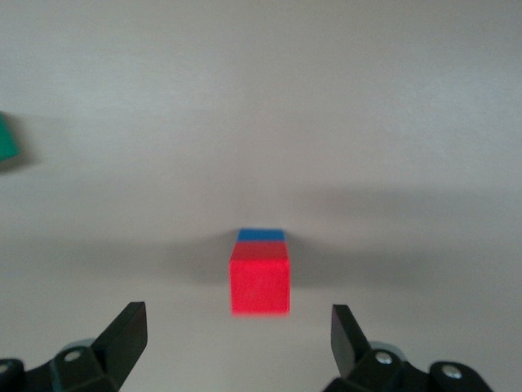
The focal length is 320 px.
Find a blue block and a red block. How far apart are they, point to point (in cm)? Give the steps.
Blue block: at (247, 234), depth ≈ 32.8 cm
Red block: at (259, 265), depth ≈ 25.5 cm
Gap across the image ≈ 2.1 cm
Depth gap = 32.8 - 25.5 = 7.3 cm
Distance = √(gap across the image² + depth gap²) = √(2.1² + 7.3²) = 7.6 cm
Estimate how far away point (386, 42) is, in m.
0.31
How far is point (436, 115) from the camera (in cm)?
32.3
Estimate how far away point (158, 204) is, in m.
0.34
